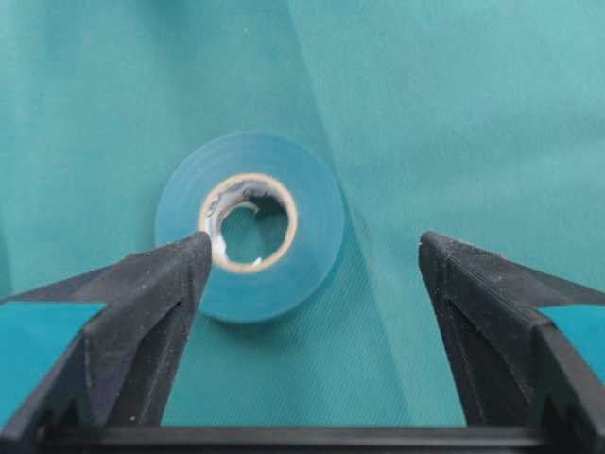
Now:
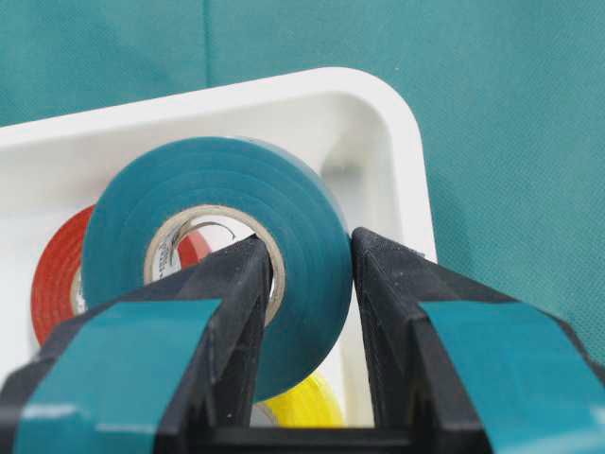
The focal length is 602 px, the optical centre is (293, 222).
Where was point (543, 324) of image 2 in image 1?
on the gripper
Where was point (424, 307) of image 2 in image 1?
on the gripper
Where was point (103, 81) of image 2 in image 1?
out of view
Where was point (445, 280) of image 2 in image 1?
on the gripper
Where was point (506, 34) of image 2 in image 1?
[37, 69]
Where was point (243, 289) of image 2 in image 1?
on the gripper
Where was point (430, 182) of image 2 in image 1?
out of view
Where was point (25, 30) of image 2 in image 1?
out of view
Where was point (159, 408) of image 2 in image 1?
on the gripper
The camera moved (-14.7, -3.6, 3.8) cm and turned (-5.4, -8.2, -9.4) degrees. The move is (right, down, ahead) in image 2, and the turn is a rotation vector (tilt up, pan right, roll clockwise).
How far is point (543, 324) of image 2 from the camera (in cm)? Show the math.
In image 1: it moves with the camera, so can't triangulate
Estimated depth ≈ 9.2 cm
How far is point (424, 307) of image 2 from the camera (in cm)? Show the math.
In image 1: it moves with the camera, so can't triangulate
Estimated depth ≈ 10.3 cm
